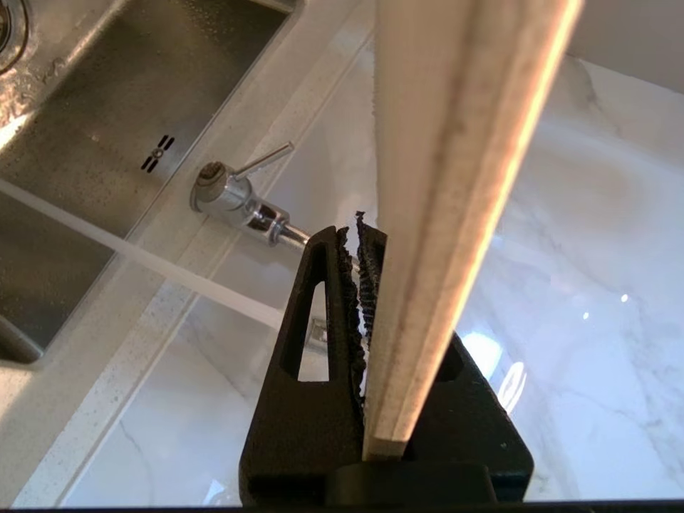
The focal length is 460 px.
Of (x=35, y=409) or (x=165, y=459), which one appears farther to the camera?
(x=165, y=459)

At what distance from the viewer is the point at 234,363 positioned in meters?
0.52

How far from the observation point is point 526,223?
0.57 m

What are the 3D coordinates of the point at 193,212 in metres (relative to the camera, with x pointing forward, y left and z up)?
(0.526, 0.177, 0.052)

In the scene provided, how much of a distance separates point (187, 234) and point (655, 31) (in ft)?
2.01

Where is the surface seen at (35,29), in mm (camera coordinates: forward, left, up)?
(479, 340, 252)

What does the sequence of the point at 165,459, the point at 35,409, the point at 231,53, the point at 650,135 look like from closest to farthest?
the point at 35,409, the point at 165,459, the point at 231,53, the point at 650,135

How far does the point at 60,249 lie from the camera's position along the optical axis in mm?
468

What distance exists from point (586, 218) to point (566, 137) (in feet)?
0.38

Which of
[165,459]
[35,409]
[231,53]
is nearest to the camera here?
[35,409]

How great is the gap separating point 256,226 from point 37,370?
0.26m

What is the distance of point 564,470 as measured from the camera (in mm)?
473

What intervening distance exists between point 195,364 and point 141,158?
24.3 cm

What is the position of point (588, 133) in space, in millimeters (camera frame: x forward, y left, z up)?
(610, -317, 159)

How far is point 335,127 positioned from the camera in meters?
0.62

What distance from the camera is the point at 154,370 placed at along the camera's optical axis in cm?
51.6

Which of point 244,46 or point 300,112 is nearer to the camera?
point 244,46

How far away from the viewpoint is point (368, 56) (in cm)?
65.4

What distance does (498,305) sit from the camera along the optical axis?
535 mm

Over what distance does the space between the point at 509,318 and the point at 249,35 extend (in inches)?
17.94

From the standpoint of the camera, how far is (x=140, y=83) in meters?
0.53

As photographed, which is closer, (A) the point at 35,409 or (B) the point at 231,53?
(A) the point at 35,409

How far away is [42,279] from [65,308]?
1.75 inches
